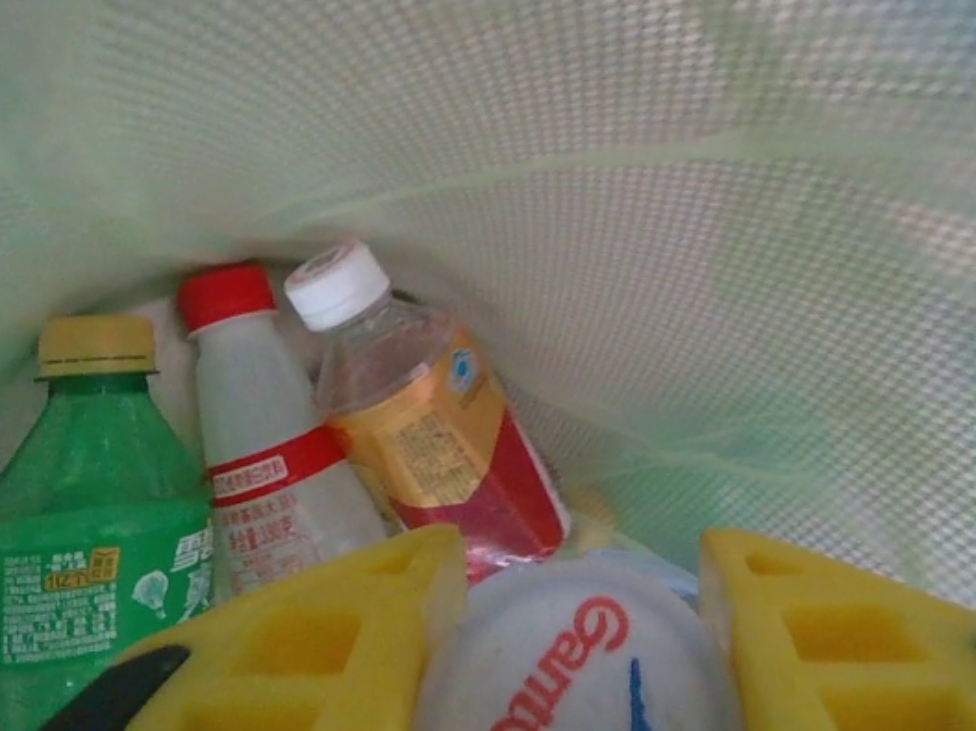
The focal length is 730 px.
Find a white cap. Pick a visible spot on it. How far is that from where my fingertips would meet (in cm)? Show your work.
Where the fingertips would meet: pixel (581, 565), depth ≈ 9.4 cm
White cap: pixel (569, 667), depth ≈ 7.0 cm
Forward = object depth − fingertip depth = 7.0 − 9.4 = -2.4 cm
Right of the fingertips ≈ -0.2 cm
Down from the fingertips ≈ 0.1 cm
Total distance = √(forward² + right² + down²) = √((-2.4)² + (-0.2)² + 0.1²) = 2.4 cm
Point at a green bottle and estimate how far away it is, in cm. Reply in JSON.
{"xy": [78, 539], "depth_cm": 19.1}
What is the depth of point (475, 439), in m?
0.24
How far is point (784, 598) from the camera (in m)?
0.07
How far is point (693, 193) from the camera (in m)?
0.16
